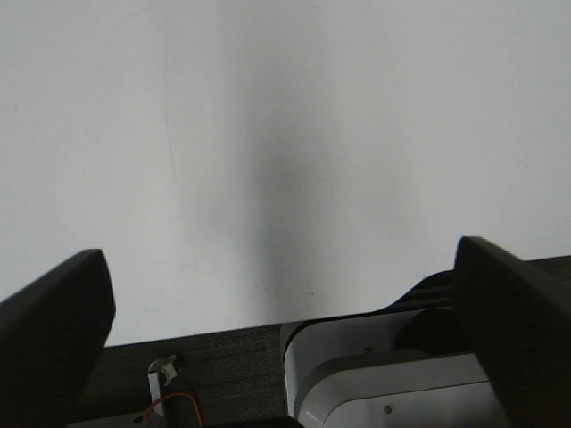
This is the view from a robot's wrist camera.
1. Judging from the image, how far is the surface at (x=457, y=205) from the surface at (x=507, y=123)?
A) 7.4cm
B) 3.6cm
A
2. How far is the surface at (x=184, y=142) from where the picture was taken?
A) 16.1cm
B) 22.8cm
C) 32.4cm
C
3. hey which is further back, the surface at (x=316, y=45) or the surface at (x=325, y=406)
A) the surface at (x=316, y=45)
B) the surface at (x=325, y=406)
B
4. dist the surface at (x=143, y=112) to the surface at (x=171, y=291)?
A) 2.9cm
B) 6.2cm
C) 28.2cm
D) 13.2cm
D
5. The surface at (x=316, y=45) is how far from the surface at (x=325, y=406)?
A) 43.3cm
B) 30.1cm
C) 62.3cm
A
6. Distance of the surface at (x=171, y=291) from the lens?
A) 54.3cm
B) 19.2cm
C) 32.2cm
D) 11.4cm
C
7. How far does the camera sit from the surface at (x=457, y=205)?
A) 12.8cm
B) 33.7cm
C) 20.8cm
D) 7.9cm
B
